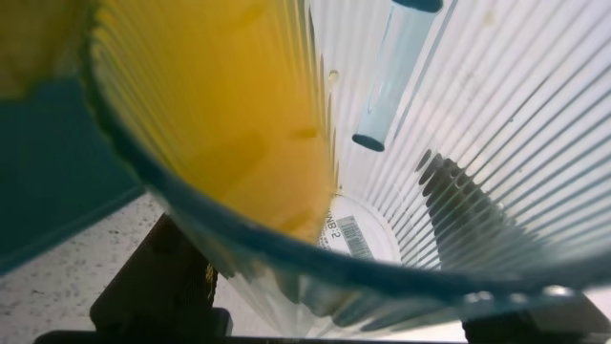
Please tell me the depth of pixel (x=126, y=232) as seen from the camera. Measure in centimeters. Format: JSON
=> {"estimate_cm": 20.4}
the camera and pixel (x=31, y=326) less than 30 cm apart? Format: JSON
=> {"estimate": true}
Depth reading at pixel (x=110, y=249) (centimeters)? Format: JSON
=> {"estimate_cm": 19.5}
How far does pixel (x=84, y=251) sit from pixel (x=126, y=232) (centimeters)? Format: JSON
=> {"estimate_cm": 2.8}
